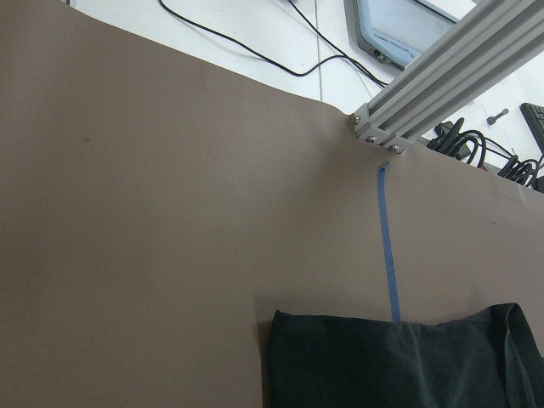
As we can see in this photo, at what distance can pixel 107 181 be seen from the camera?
0.278 m

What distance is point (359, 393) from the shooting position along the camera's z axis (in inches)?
11.62

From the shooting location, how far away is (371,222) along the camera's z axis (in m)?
0.386

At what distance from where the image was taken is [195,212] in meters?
0.300

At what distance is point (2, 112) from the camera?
263 mm

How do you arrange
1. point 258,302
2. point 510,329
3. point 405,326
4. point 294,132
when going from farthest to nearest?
point 510,329 → point 294,132 → point 405,326 → point 258,302

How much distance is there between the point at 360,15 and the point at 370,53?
0.228ft

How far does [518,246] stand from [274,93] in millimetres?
361

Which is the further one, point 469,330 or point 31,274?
point 469,330

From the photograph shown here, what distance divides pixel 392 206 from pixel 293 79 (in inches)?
10.74

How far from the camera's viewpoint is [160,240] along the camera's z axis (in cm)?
27.9

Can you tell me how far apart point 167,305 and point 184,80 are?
196 mm

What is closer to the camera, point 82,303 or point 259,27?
point 82,303

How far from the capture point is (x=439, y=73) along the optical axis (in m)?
0.342

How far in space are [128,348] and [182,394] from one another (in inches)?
1.74

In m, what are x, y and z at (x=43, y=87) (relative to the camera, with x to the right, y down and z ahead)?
(-0.164, -0.085, 0.283)

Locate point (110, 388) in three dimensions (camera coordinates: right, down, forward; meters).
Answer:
(-0.094, 0.106, 0.229)

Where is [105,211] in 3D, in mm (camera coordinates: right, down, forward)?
(-113, 3, 269)

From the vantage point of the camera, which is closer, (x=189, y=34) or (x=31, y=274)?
(x=31, y=274)

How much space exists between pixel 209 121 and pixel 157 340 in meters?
0.184

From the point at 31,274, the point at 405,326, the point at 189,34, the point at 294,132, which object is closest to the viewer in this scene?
the point at 31,274

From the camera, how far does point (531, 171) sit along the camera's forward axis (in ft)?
2.161

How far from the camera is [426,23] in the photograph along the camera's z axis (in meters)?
0.811
